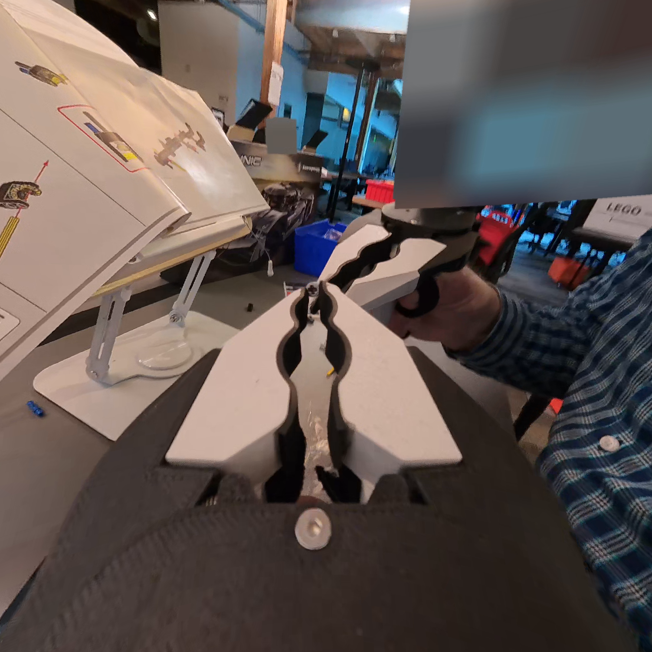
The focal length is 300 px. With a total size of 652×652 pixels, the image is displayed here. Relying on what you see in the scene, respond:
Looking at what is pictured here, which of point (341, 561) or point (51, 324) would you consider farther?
point (51, 324)

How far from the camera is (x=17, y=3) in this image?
24.7 centimetres

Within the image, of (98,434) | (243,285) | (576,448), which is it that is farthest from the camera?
(243,285)

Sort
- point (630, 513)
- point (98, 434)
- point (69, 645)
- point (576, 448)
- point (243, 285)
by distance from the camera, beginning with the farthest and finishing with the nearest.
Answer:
point (243, 285), point (98, 434), point (576, 448), point (630, 513), point (69, 645)

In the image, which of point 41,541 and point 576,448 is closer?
point 41,541

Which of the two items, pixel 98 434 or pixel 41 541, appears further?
pixel 98 434

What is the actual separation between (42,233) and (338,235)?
73.1 cm

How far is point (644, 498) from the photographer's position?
7.35 inches

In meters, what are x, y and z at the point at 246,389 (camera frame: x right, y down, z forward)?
(-0.022, 0.017, 0.080)

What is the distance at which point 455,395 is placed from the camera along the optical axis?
0.080 metres

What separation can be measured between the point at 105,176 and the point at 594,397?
0.413 metres

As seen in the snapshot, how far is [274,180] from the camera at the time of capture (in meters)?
0.622

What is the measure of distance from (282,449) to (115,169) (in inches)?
8.94

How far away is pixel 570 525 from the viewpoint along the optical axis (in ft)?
0.706

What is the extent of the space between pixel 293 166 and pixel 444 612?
72.9cm

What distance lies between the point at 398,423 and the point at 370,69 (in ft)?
14.057

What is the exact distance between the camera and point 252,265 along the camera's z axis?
0.681 meters

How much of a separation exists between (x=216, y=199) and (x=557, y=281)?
5.024 metres

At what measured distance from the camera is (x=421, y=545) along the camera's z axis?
48mm

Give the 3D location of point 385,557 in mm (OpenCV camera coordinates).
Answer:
(9, 35, 47)

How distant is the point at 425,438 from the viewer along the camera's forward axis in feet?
0.226

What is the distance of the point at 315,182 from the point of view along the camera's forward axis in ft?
2.412

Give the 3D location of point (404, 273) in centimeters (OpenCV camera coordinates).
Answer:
(4.7, -3.3, 18.5)
